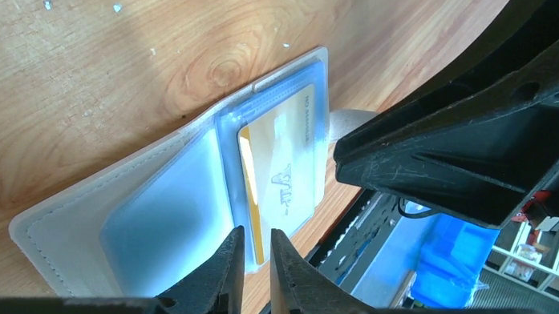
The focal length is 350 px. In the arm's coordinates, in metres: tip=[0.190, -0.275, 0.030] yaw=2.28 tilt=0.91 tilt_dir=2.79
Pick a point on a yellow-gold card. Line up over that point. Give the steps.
Yellow-gold card: pixel (276, 142)
Spot straight below the gripper: (224, 217)
Gap right in the image ≈ 0.030 m
Gap up in the image ≈ 0.029 m
Image right, in the arm's axes = (cos(yaw), sin(yaw)) = (cos(2.28), sin(2.28)) = (-0.651, 0.759)
Image up, in the arm's axes = (-sin(yaw), cos(yaw)) = (-0.759, -0.651)
Move = gap right × image right + gap up × image up = 0.030 × (-0.651, 0.759) + 0.029 × (-0.759, -0.651) = (-0.042, 0.004) m
Target = tip + move = (0.190, -0.275) + (-0.042, 0.004) = (0.148, -0.271) m
Length of the move = √((-0.042)² + 0.004²) = 0.042 m
Already lined up (within 0.02 m)? 0.042 ≥ 0.02, so no
